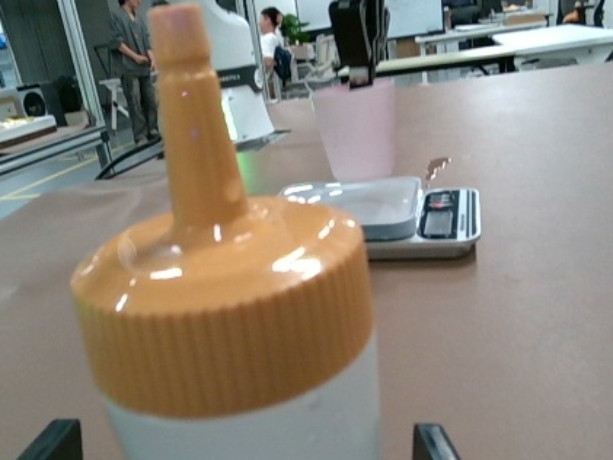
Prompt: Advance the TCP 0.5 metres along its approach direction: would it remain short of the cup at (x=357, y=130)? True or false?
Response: False.

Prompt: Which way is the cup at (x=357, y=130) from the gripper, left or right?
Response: That's right.

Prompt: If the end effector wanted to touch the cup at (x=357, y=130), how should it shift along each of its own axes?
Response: You'd move 0.080 metres to the right, 0.110 metres up and 0.391 metres forward.

